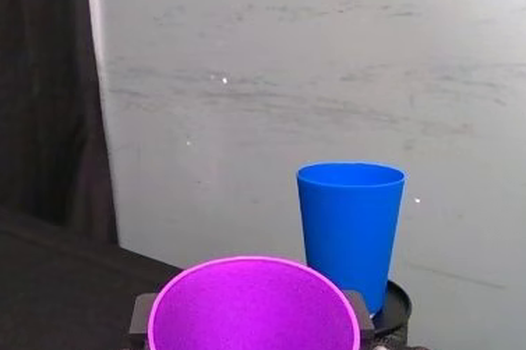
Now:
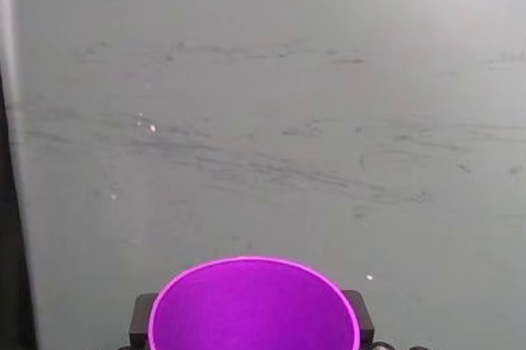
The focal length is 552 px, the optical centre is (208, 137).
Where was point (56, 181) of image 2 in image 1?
[136, 132]
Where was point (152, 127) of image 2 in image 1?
[224, 80]
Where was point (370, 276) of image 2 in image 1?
[418, 199]
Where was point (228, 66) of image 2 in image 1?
[293, 23]
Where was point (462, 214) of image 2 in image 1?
[498, 141]
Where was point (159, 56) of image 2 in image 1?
[231, 17]
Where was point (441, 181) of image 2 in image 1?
[480, 114]
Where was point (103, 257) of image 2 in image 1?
[179, 196]
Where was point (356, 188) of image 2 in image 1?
[406, 124]
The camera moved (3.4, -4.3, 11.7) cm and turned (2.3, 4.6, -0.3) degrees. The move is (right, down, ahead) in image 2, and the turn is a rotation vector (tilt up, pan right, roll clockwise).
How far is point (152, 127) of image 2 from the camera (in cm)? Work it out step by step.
Match in image 1: (224, 80)
Lens distortion: small
Without the rotation = (224, 80) rotated by (-2.3, -4.6, 0.3) degrees = (180, 102)
Parallax in x = 180 - 152 = 28 px
Pixels from centre = 180 - 208 = -28 px
Depth = (focal length * move right - pixels from centre * move ahead) / parallax = (552 * 3.4 - (-28) * 11.7) / 28 = (1876.8 - (-327.6)) / 28 = 2204.4 / 28 = 78.7 cm
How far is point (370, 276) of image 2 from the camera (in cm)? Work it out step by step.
Match in image 1: (418, 199)
Lens distortion: small
Without the rotation = (418, 199) rotated by (-2.3, -4.6, 0.3) degrees = (369, 221)
Parallax in y = 221 - 276 = -55 px
Pixels from centre = 221 - 137 = 84 px
Depth = (focal length * move down - pixels from centre * move ahead) / parallax = (552 * (-4.3) - 84 * 11.7) / (-55) = (-2373.6 - 982.8) / (-55) = -3356.4 / (-55) = 61.0 cm
